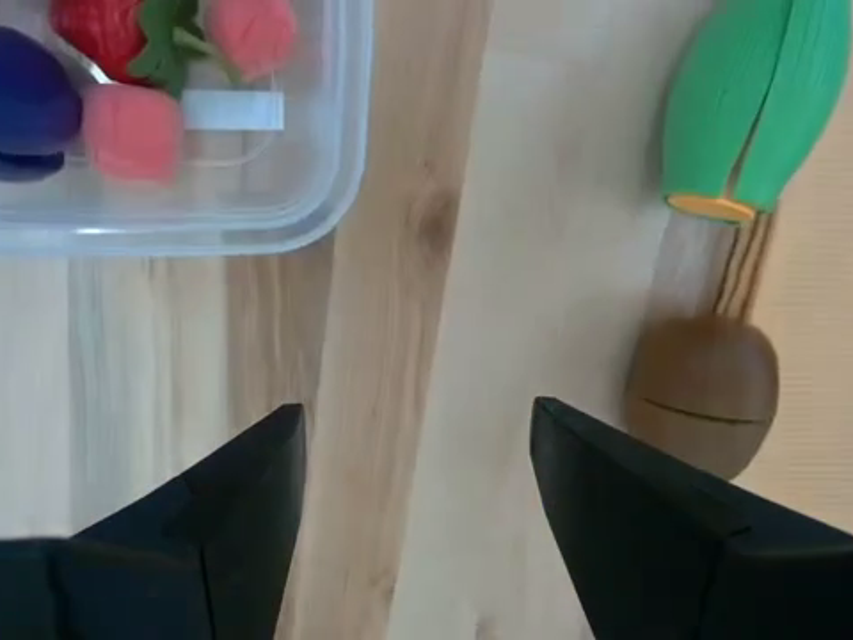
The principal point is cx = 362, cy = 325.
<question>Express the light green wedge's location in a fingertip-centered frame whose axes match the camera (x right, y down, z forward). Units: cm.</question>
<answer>(11.0, -9.2, 6.4)</answer>
